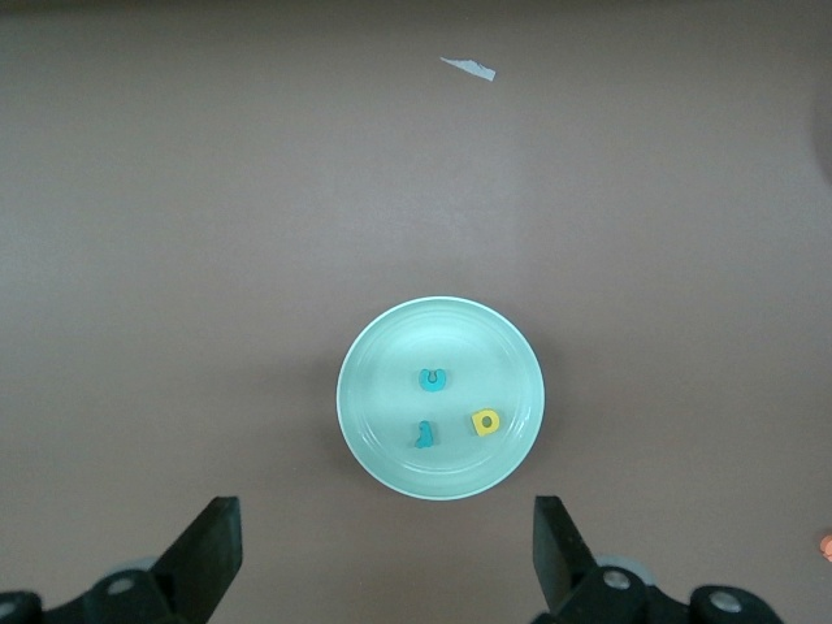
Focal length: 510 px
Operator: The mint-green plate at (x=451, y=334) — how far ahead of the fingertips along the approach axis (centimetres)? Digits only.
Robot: 33
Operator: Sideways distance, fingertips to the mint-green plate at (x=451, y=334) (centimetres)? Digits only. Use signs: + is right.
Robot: +4
